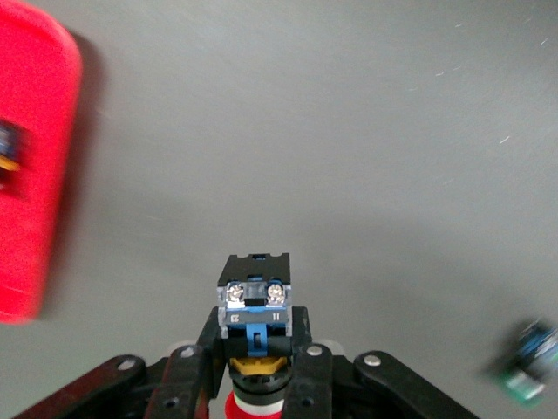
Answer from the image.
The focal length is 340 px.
**The red-capped button located at 255,301 is how far from the camera?**
4.8 inches

**What distance separates the spot at pixel 196,44 from the camera?**
12.2 inches

**How much distance separates the camera from the spot at pixel 378,218?**
13.1 inches

**I wonder if the spot at pixel 38,268 is further away from the camera than the spot at pixel 466,87.**
Yes

**What's the distance from my viewpoint to the spot at pixel 168,351?**
15.8 inches

